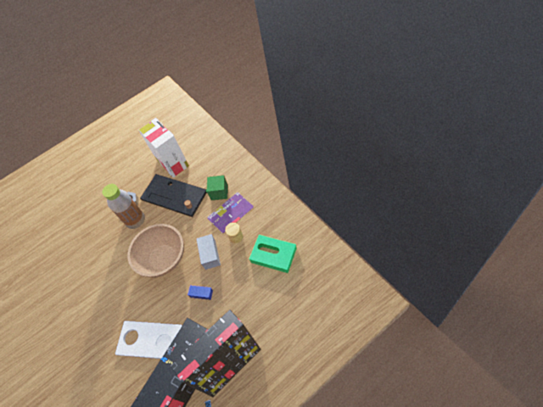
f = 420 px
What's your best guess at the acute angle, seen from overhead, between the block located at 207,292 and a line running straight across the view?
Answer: 9°
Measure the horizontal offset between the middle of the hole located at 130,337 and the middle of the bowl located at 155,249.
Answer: 0.160 metres
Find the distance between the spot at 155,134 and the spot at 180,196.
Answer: 0.139 metres
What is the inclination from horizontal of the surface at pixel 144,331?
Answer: 0°
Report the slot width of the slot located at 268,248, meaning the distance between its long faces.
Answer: 0.015 metres
